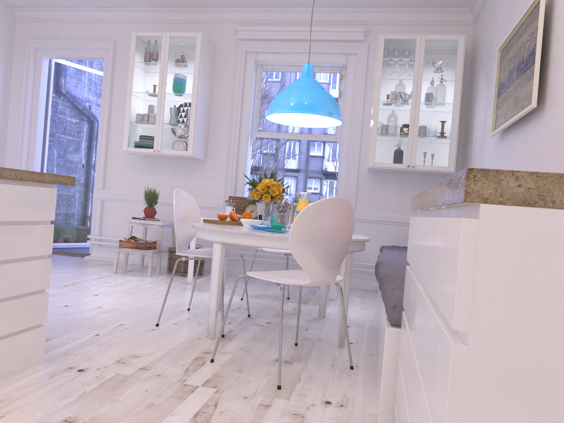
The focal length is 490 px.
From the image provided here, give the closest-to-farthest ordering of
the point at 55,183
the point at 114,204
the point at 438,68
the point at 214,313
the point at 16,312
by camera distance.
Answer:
the point at 16,312
the point at 55,183
the point at 214,313
the point at 438,68
the point at 114,204

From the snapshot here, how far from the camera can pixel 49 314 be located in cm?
303

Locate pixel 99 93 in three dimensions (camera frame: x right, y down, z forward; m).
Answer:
(-2.51, -1.62, 6.73)

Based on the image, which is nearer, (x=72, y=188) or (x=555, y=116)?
(x=555, y=116)

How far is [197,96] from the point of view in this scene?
512 centimetres

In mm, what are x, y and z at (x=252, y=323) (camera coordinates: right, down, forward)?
(-194, 736, 3223)

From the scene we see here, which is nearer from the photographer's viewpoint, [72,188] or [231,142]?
[231,142]

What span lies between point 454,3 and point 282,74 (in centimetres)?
190

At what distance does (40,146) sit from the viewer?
6.06 meters

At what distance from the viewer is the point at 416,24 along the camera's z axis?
5.07 meters

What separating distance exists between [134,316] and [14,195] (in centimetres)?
139

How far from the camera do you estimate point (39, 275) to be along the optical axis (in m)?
2.17

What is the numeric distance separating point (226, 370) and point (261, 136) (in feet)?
11.9

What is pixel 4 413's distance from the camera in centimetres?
166

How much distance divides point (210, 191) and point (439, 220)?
476cm

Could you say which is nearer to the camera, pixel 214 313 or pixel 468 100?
pixel 214 313

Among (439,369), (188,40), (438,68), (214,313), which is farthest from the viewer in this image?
(188,40)

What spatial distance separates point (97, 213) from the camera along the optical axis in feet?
18.8

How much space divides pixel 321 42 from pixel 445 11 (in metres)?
1.28

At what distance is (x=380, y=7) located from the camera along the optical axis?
5070 millimetres

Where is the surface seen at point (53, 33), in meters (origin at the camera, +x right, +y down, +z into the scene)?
(-2.75, -2.14, 5.89)

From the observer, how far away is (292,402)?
1.95 meters

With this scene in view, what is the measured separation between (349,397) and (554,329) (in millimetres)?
1582
